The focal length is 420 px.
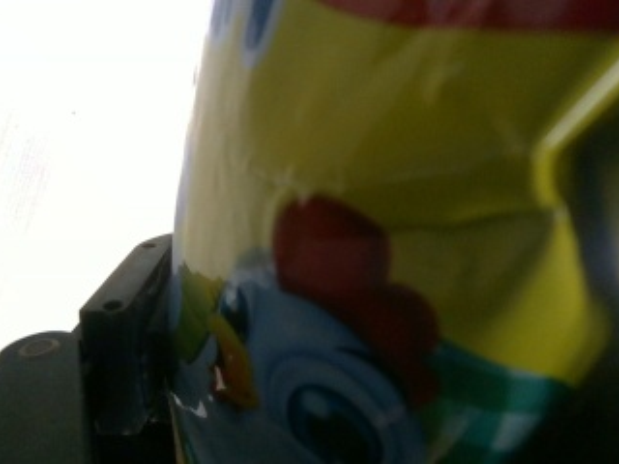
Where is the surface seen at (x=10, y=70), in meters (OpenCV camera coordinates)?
(-0.116, -0.063, 0.153)

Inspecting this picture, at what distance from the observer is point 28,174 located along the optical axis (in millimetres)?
178

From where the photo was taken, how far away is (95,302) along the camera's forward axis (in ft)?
0.250

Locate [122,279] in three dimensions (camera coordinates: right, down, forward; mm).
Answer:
(-39, 10, 85)

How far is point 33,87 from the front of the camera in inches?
6.54

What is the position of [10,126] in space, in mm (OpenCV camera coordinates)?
(-123, -44, 163)

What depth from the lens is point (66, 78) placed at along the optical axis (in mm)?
180

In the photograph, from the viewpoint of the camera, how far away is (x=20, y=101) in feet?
0.534

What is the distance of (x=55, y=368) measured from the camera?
6.7 centimetres

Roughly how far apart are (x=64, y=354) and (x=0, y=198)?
0.458 ft

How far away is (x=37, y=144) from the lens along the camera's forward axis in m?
0.177

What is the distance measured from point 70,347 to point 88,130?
0.160m

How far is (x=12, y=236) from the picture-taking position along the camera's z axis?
182mm

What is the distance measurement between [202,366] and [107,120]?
0.588 feet

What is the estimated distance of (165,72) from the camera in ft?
0.782
